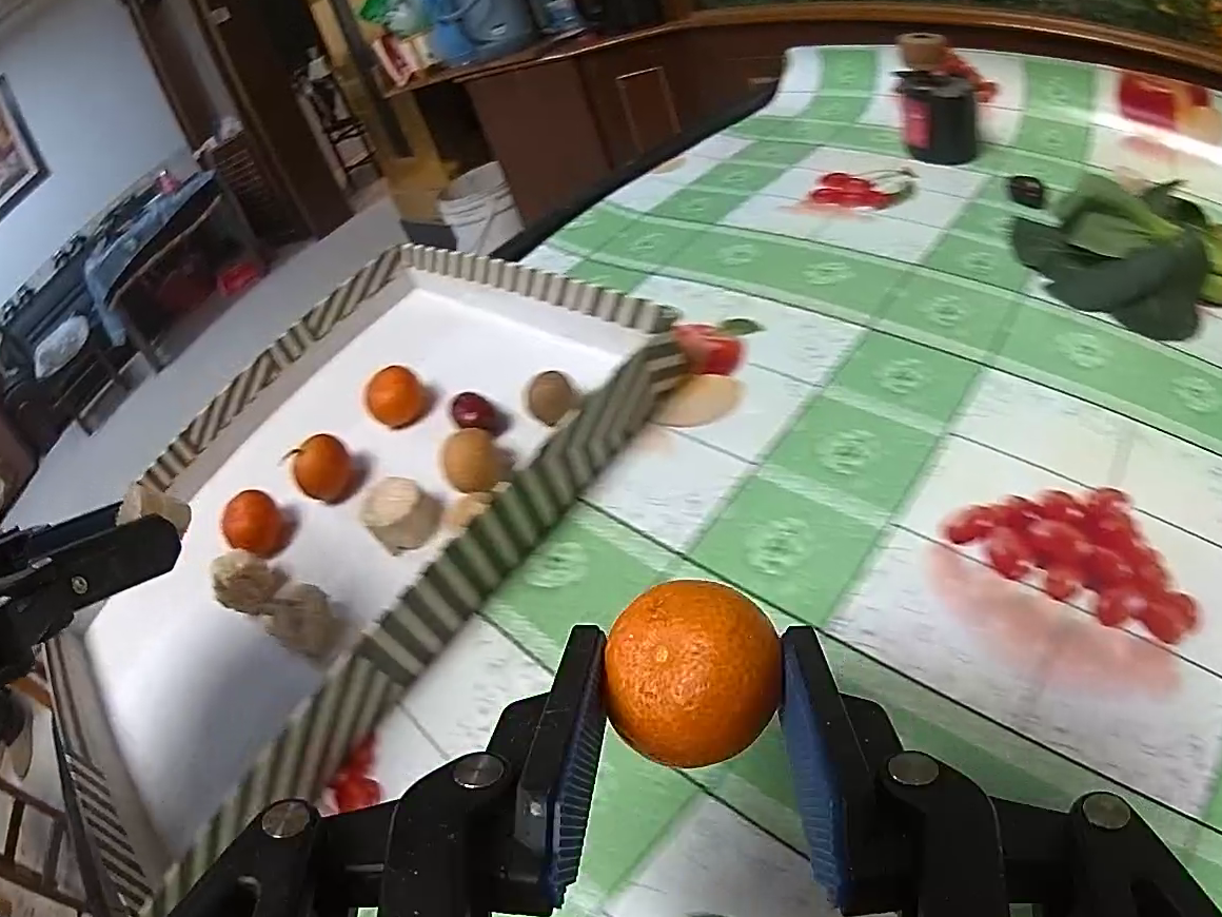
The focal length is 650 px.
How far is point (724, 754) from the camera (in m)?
0.10
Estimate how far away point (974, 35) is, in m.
0.84
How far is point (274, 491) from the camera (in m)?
0.30
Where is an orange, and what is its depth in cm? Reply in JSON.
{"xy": [692, 672], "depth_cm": 10.2}
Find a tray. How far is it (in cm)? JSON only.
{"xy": [508, 546], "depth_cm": 23.5}
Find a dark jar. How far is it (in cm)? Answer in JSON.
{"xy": [937, 116], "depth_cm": 36.6}
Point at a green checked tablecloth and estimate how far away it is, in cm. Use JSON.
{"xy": [992, 409], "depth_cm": 23.8}
